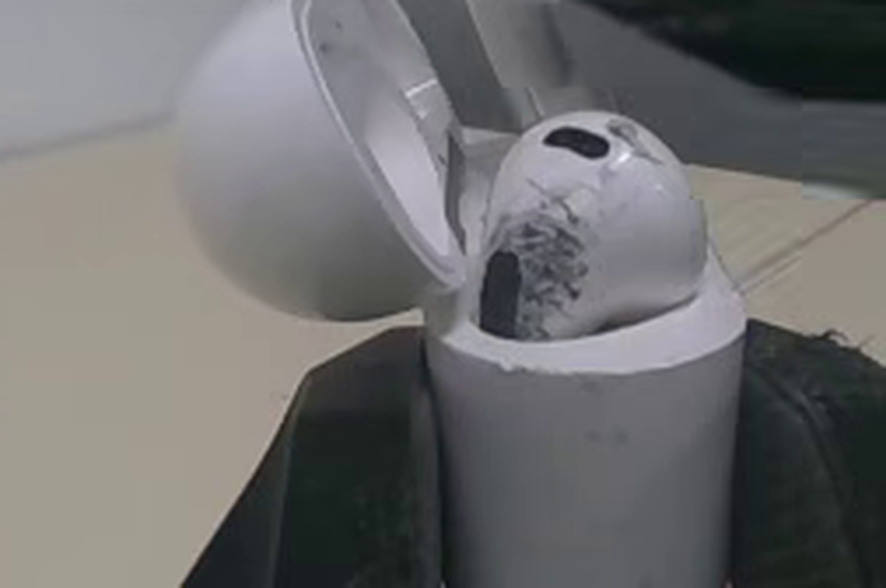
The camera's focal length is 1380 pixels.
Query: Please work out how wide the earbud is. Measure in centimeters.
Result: 1.3 cm.
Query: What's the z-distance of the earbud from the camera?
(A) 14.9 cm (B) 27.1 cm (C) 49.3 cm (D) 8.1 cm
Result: D
